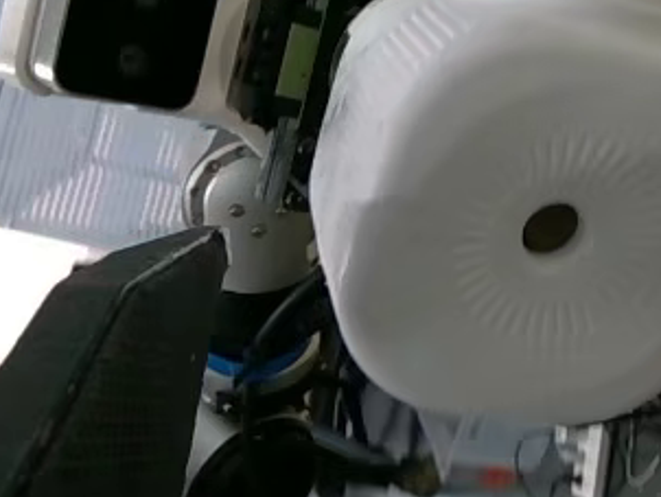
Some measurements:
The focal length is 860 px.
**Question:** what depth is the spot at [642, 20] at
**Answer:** Roughly 9.1 cm.

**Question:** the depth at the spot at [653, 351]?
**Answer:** Approximately 11.0 cm.

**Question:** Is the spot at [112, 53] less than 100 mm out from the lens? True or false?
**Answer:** False

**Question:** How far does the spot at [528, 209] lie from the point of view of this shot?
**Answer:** Maybe 9.8 cm.

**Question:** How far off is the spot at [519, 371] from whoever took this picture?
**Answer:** Around 11.1 cm.

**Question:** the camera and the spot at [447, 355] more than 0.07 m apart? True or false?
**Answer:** True

